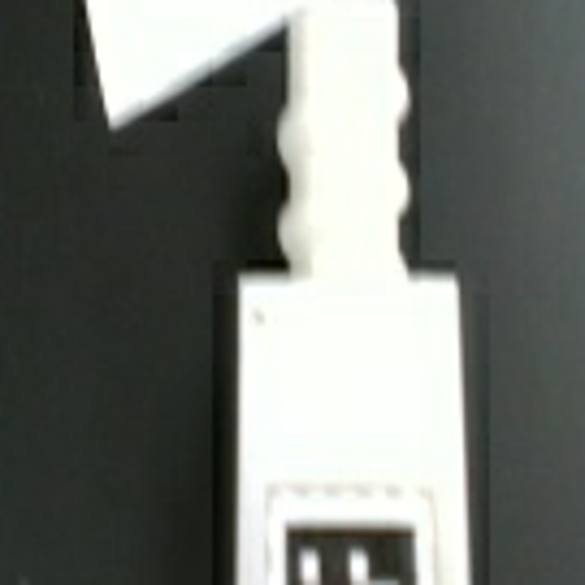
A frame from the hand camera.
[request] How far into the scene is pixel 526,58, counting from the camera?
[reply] 14.9 centimeters
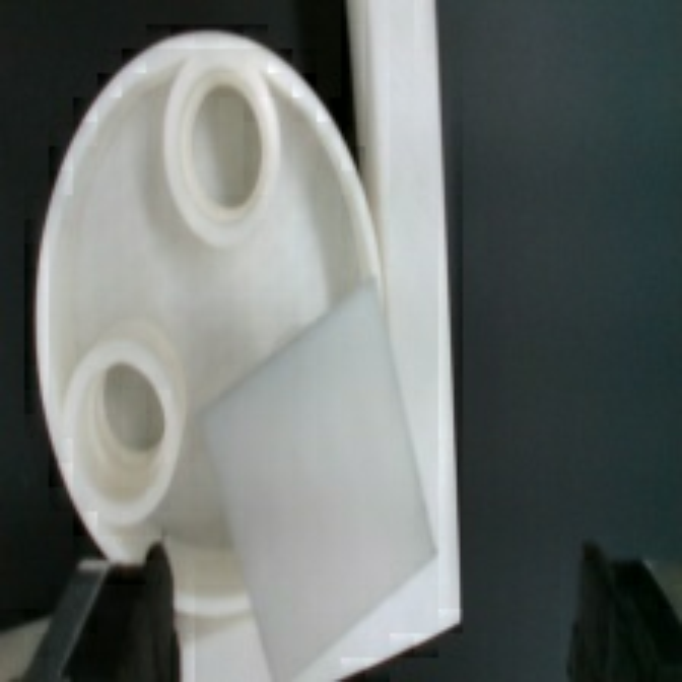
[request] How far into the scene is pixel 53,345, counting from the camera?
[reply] 13.7 centimeters
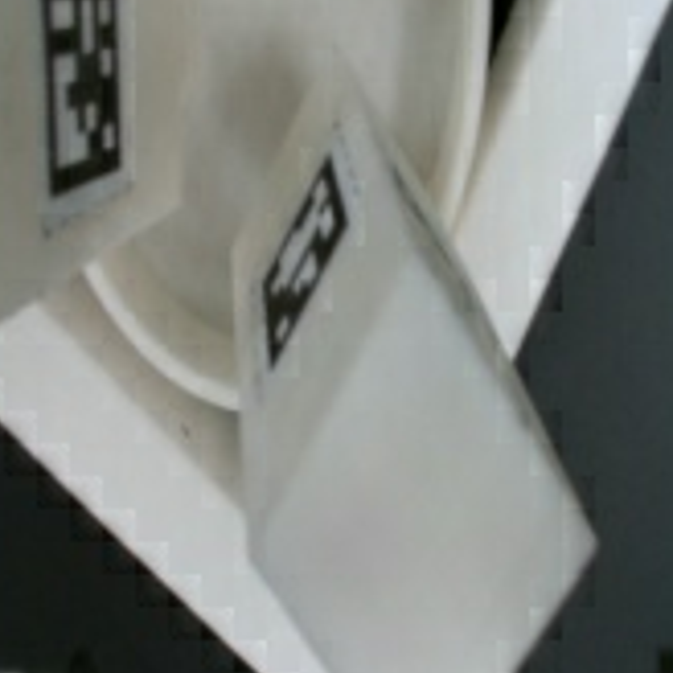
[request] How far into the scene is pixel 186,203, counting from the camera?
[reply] 16.8 centimeters
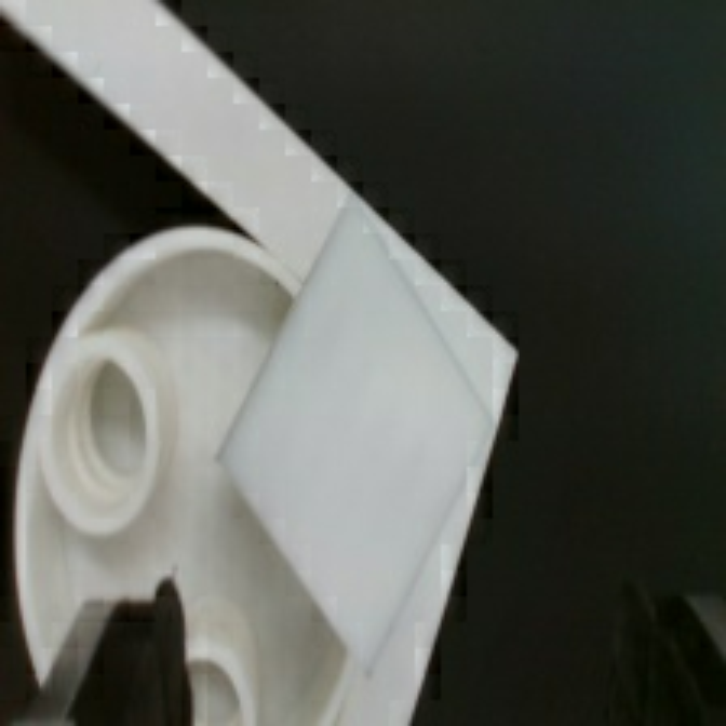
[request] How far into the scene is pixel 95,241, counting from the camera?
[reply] 16.8 centimeters
